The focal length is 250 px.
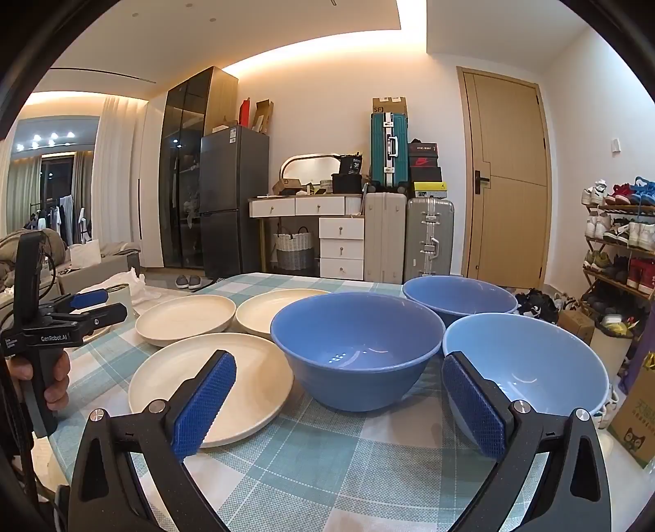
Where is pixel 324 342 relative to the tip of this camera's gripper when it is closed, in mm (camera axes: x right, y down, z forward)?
(-20, 40, 190)

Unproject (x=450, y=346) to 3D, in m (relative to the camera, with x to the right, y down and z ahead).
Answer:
(0.106, 0.060, 0.217)

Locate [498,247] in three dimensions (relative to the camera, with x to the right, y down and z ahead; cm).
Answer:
(163.5, -36.4, 218.3)

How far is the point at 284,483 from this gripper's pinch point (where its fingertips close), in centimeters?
14.3

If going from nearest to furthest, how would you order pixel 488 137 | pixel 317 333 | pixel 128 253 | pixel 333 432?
1. pixel 333 432
2. pixel 317 333
3. pixel 128 253
4. pixel 488 137

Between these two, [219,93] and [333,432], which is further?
[219,93]

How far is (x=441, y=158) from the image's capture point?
6.838ft

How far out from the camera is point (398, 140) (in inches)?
69.28

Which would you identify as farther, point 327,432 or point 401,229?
point 401,229

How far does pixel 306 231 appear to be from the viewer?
2.357 m

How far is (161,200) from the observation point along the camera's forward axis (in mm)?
2544

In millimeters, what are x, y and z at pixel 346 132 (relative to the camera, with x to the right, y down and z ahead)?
(75, -1540, 2233)

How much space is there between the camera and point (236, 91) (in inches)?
90.69

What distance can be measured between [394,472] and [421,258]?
74.11 inches

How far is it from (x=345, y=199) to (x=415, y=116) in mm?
1212

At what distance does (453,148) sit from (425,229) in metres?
1.022

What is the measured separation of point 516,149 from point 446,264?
1.573 m

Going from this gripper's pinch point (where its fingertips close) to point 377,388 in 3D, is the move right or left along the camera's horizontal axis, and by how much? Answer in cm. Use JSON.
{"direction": "right", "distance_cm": 3.1}

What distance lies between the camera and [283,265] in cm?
230.3

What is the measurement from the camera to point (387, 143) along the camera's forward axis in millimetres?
1772

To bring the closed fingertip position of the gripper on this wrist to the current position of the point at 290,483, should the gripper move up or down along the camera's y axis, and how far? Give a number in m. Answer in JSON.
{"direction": "down", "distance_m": 0.132}

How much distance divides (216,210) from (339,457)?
2562 mm

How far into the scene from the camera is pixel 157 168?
2390mm

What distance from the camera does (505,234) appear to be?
2119 millimetres

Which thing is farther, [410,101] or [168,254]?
[168,254]

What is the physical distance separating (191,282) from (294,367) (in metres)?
2.508

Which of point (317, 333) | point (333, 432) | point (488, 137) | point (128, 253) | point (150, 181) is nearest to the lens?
point (333, 432)
